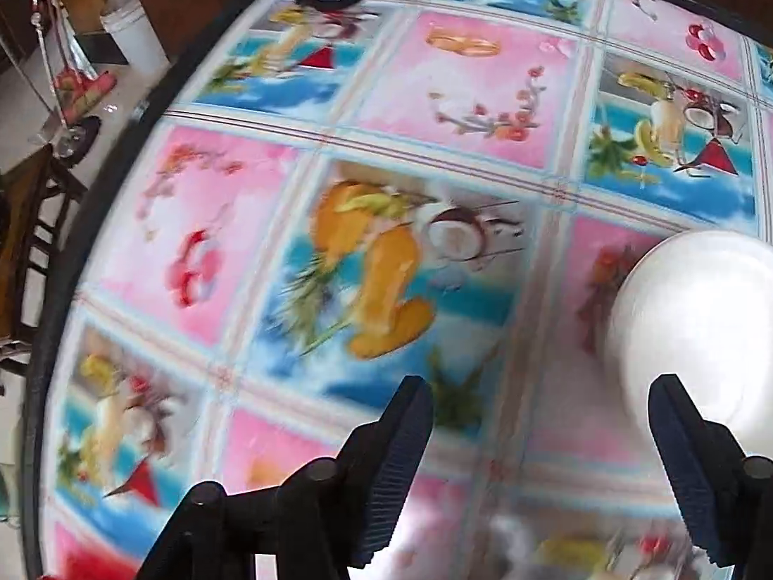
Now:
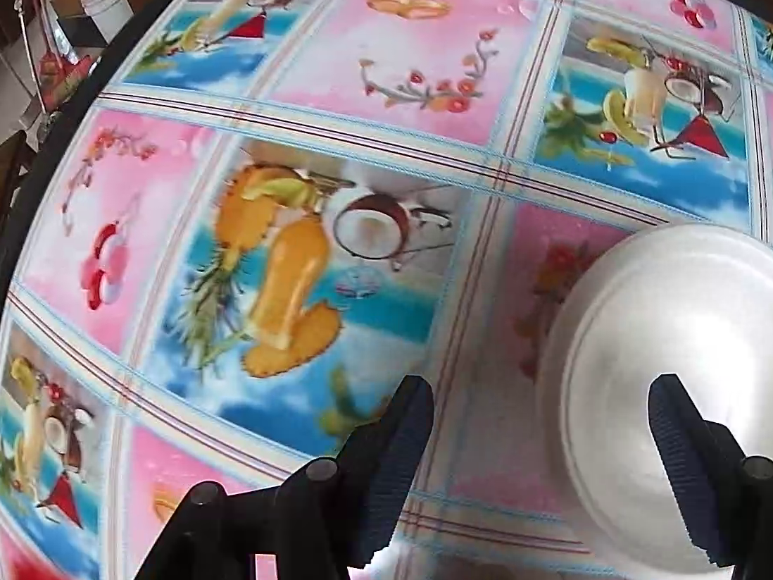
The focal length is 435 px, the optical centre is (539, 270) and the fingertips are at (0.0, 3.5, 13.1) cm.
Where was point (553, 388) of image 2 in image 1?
[608, 363]
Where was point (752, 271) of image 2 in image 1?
[761, 272]
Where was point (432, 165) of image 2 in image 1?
[500, 184]
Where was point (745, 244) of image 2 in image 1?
[755, 249]
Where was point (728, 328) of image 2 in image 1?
[742, 312]
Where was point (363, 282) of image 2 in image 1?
[450, 280]
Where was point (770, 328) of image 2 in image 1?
out of view
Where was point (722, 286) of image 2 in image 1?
[736, 278]
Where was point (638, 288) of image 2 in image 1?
[674, 279]
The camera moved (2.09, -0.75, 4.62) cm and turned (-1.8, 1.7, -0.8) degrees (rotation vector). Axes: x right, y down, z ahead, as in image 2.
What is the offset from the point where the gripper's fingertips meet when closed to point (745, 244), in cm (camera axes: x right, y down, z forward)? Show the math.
Match in image 1: (755, 249)
Lens distortion: too large to triangulate
Depth ≈ 15.2 cm
Right of the camera ≈ 7.9 cm
Down from the camera ≈ -1.0 cm
Offset = (right, down, depth) - fingertips = (7.9, -1.0, 15.2) - (0.0, 3.5, 13.1) = (7.9, -4.5, 2.1) cm
Is that point where the fingertips would close? no
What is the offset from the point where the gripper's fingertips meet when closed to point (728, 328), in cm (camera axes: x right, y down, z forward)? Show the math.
Match in image 1: (742, 312)
Lens distortion: large, but it has little effect on this depth
With the camera's turn undone = (742, 312) rotated by (1.8, -1.7, 0.8) degrees = (725, 300)
Parallax in y = 300 - 328 = -28 px
Pixels from centre = 300 - 270 = 30 px
Depth = (focal length × move down - pixels from centre × move ahead) / parallax = (435 × (-0.75) - 30 × 4.62) / (-28) = (-326.25 - 138.6) / (-28) = -464.85 / (-28) = 16.6 cm
Right of the camera ≈ 7.8 cm
Down from the camera ≈ 2.4 cm
Offset = (right, down, depth) - fingertips = (7.8, 2.4, 16.6) - (0.0, 3.5, 13.1) = (7.8, -1.1, 3.5) cm
Is that point where the fingertips would close? no
